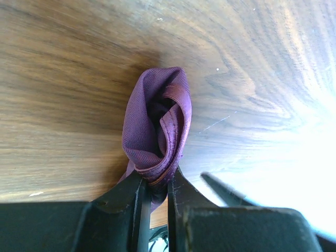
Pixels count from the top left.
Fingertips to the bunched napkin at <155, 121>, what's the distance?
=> The distance separating the bunched napkin at <155, 121> from the fingertips is 4.0 centimeters.
